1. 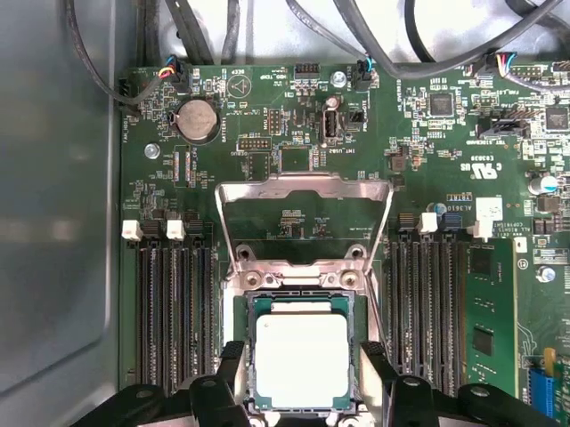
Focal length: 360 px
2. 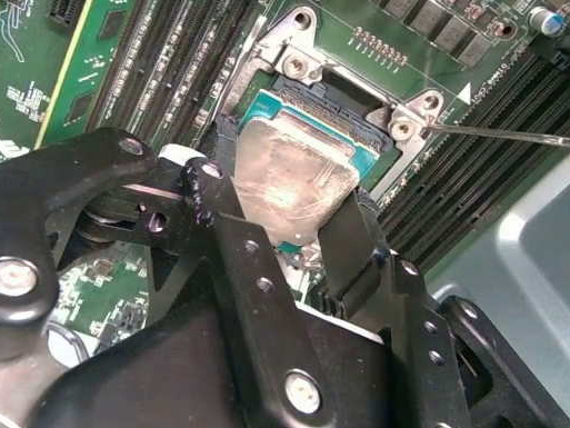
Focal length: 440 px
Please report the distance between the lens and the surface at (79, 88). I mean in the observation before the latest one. around 148 mm
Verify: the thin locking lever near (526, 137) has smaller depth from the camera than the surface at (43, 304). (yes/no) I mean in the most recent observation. no
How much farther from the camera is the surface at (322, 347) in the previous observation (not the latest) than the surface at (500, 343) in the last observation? 55 mm
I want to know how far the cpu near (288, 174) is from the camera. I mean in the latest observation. around 141 mm
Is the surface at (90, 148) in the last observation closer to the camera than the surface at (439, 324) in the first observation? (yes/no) yes
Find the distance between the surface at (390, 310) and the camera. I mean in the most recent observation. around 104 mm
